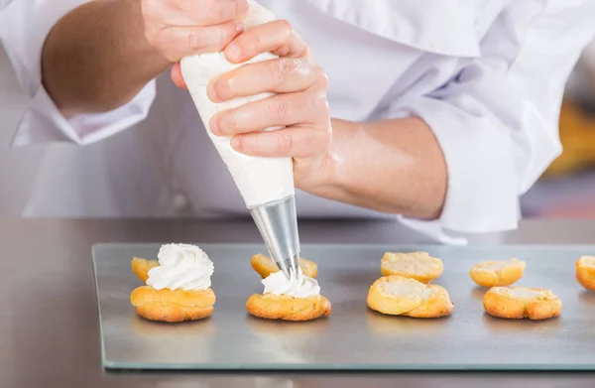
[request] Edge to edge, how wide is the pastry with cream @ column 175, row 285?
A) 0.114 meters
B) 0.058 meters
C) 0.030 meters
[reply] B) 0.058 meters
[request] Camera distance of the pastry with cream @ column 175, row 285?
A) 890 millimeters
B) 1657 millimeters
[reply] A) 890 millimeters
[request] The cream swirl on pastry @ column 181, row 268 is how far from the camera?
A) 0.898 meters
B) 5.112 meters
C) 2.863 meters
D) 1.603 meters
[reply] A) 0.898 meters
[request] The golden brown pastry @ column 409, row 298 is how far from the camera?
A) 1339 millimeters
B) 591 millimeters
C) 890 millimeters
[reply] C) 890 millimeters
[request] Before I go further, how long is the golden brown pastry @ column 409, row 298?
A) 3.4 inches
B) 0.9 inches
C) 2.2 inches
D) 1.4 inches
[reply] C) 2.2 inches
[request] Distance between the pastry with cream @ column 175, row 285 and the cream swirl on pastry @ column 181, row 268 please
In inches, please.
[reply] 0.5 inches
